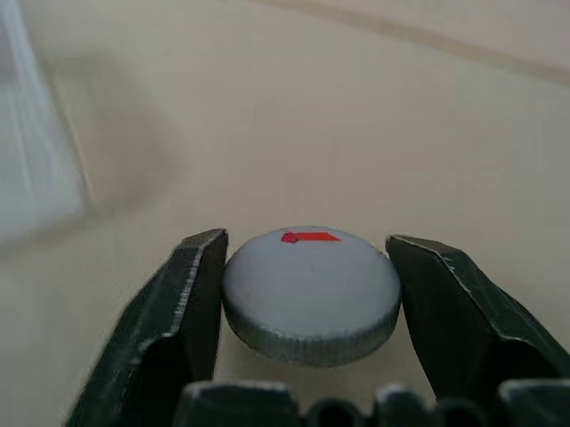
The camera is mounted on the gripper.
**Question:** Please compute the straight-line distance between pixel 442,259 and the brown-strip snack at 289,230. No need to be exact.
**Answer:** no brown-strip snack in this image

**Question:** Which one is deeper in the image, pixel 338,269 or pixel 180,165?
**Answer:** pixel 180,165

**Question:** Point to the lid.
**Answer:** 311,292

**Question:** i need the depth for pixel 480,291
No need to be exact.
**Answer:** roughly 6 centimetres

